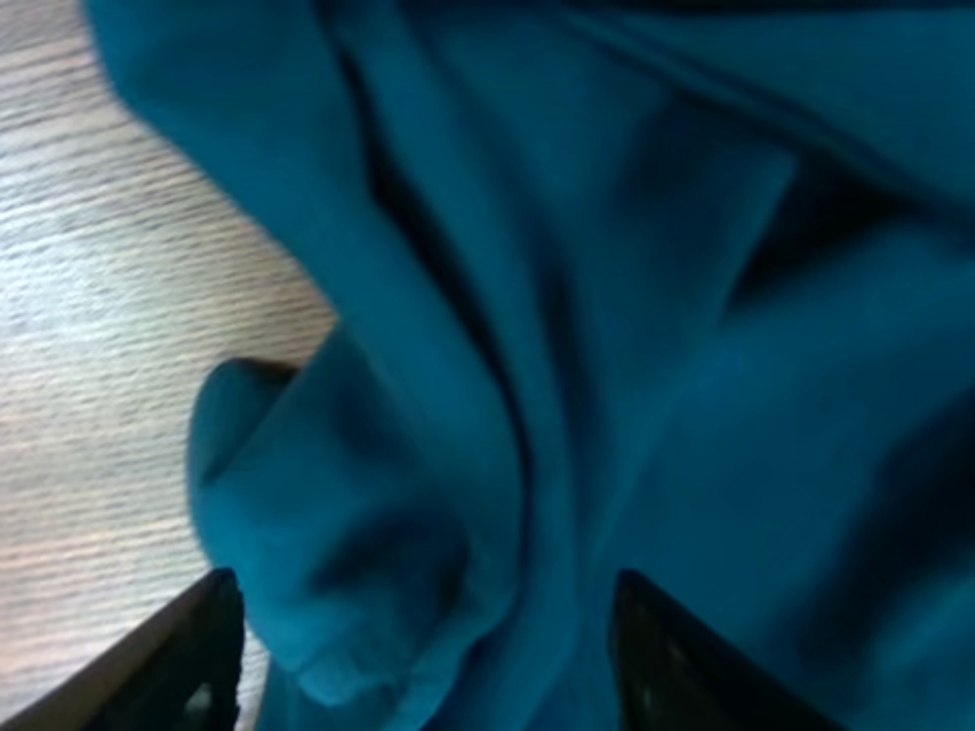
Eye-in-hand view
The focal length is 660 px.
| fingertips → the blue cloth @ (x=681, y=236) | 94 millimetres. |
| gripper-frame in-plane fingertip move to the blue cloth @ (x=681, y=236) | 54 millimetres right / 35 millimetres up. |
